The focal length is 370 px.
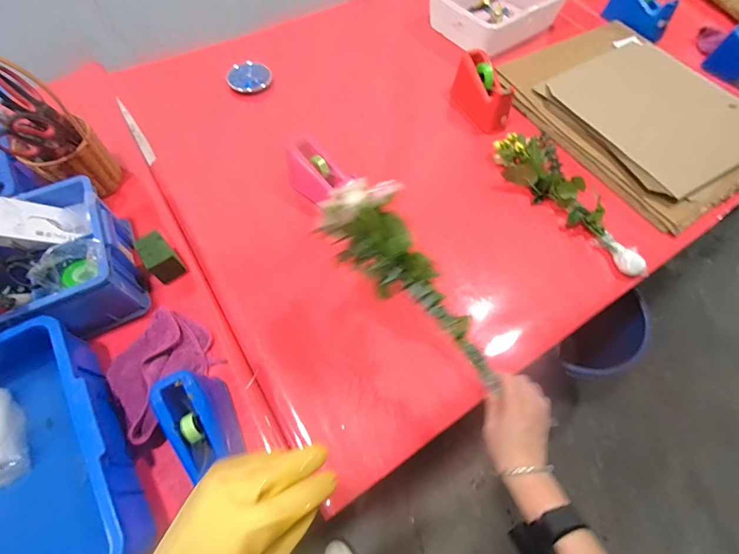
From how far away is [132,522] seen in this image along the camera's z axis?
49.8 centimetres

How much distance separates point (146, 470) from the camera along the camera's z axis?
1.937 ft

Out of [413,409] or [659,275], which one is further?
[659,275]

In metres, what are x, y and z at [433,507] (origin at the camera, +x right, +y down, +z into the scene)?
(0.209, 0.755, 1.211)

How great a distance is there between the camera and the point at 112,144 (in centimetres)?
88.8

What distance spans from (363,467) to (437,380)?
0.19 metres

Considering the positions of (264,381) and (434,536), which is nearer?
(264,381)

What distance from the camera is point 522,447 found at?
44.5cm

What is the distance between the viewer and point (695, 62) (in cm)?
116.8

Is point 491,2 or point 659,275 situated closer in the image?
point 491,2

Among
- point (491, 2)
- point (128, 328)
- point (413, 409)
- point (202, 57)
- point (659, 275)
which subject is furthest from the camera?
point (659, 275)

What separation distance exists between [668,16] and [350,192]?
1.34m

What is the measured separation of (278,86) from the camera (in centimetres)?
105.0

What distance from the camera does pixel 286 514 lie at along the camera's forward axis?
0.924 feet

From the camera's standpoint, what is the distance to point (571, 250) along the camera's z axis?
2.637 ft

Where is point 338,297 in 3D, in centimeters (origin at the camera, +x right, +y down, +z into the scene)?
(-6.2, 4.1, 72.9)

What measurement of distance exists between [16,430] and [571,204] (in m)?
1.10

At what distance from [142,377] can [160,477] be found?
0.528 feet

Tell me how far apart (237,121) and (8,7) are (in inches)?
24.25

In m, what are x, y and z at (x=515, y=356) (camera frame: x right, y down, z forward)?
(0.279, 0.152, 0.707)

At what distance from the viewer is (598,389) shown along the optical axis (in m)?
1.34

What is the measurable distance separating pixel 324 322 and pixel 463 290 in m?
0.28

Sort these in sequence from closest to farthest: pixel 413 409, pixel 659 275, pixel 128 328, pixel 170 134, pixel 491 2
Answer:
pixel 413 409 < pixel 128 328 < pixel 170 134 < pixel 491 2 < pixel 659 275
